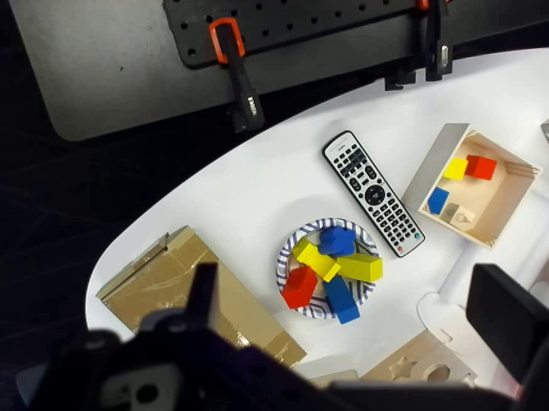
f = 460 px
Question: If this image were split down the middle into two tiles, which tile would hold the part of the taped cardboard box located at (x=148, y=287), right or left?
Answer: left

Question: Would a gripper nudging the taped cardboard box located at (x=148, y=287) straight to the image's vertical midline push it left or right?
Answer: right

